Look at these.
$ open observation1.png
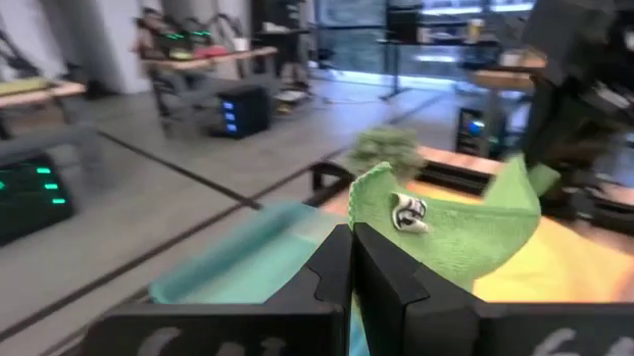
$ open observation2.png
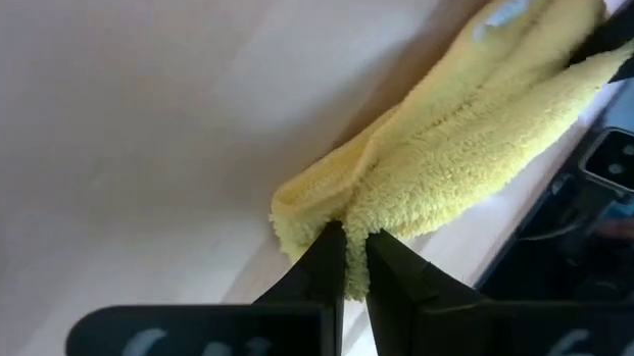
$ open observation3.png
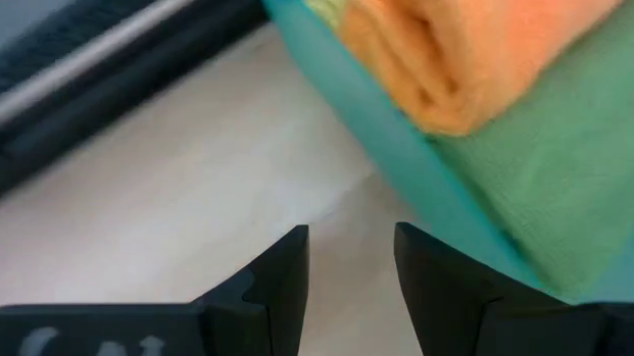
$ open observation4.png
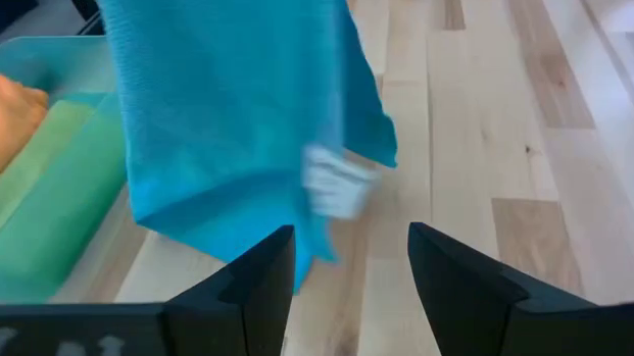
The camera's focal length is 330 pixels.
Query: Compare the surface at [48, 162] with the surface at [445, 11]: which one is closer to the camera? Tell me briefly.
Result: Pretty sure it's the surface at [48, 162].
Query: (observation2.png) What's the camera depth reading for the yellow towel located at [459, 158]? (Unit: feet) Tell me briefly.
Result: The depth is 0.4 ft.
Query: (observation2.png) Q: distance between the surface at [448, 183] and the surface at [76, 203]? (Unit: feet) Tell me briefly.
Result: Approximately 0.3 ft.
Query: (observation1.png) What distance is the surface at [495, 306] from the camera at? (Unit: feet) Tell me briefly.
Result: 0.1 ft or so.
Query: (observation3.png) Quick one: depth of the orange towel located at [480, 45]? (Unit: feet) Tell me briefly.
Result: Somewhere near 0.3 ft.
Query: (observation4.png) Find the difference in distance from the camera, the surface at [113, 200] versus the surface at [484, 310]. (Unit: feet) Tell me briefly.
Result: About 0.7 ft further away.
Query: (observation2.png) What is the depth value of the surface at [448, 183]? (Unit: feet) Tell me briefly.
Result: It's 0.4 ft away.
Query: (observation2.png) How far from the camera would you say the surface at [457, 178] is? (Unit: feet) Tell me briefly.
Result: About 0.4 ft from the camera.
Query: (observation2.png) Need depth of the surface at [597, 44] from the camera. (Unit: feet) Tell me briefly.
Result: Around 0.4 ft.
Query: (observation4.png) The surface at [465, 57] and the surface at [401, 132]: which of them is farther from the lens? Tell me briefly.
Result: The surface at [465, 57] is more distant.
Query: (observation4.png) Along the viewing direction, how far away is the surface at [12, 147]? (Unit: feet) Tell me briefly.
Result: Around 0.9 ft.
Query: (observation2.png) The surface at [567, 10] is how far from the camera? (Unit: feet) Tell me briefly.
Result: About 0.4 ft.
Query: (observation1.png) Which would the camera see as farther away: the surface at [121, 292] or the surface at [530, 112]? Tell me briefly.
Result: The farther one is the surface at [121, 292].
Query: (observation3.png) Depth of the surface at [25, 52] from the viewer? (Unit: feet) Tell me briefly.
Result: Estimated at 1.6 ft.
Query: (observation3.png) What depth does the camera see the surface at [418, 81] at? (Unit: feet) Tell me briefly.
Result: Its depth is about 0.3 ft.
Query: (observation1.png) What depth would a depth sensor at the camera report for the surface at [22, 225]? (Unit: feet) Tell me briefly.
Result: Roughly 7.2 ft.
